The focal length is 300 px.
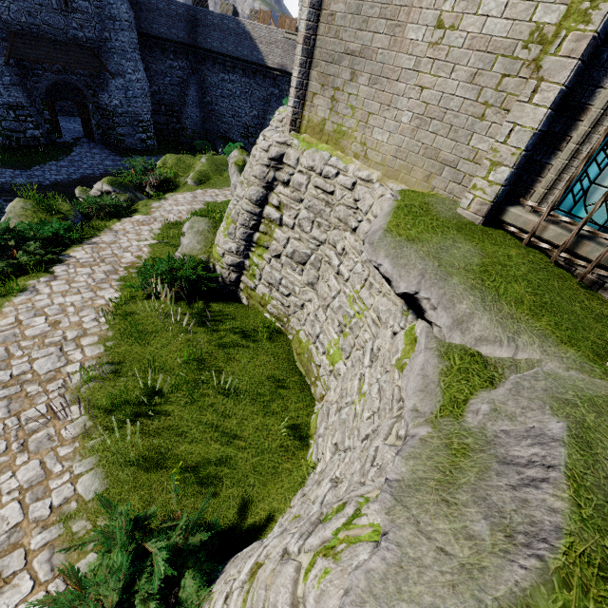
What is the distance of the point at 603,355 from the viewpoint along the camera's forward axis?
3.20 meters

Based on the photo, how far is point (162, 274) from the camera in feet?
26.7

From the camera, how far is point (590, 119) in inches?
149

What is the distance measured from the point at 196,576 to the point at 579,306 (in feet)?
18.5

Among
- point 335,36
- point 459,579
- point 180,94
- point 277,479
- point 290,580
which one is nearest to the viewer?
point 459,579

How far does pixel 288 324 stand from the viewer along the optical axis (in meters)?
8.16

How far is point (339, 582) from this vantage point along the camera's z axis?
70.3 inches

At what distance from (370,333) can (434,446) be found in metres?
3.16

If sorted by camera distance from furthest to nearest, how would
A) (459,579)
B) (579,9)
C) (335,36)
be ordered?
(335,36), (579,9), (459,579)

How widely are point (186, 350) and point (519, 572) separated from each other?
6344 millimetres

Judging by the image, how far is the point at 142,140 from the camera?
27.0 m

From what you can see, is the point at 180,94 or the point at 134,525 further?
the point at 180,94

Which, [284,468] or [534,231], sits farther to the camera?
[284,468]

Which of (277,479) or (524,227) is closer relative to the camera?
(524,227)

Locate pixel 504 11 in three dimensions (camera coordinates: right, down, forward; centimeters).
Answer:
(272, -396, 412)

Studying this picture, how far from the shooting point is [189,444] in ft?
18.0

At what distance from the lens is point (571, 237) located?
13.5ft

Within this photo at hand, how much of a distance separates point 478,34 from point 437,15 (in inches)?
30.0

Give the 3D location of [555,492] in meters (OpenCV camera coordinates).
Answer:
(1.40, 1.05, 1.69)

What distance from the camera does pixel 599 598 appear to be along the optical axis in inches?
51.6

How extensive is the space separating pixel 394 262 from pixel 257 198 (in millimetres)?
5013

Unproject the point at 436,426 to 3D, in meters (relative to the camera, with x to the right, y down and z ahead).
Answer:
(1.12, 1.03, 2.56)

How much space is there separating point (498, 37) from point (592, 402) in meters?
4.91
